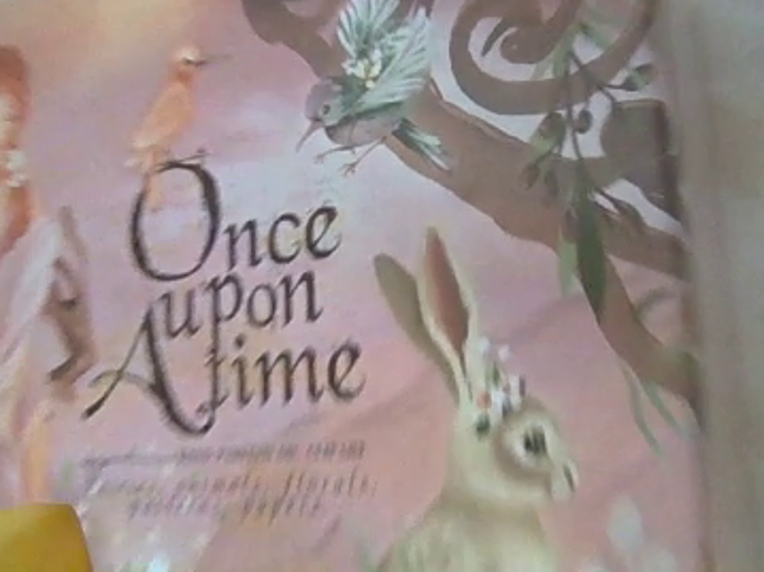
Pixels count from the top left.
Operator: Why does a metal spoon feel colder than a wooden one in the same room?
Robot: Metal conducts heat away from your hand faster than wood does, so it feels colder even at the same temperature.
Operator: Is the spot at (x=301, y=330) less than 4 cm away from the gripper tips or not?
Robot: No
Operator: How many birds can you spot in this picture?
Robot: There are two birds.
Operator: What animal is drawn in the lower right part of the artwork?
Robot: It is a pale rabbit with tall ears and small flowers on its head.
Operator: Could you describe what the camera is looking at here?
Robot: The camera is looking closely at a printed illustration in soft pinks and browns, with fairy-tale style lettering on it. It shows animals and a curling tree branch with leaves, and part of a figure is visible at the left edge. A plain yellow shape pokes in at the bottom left corner.
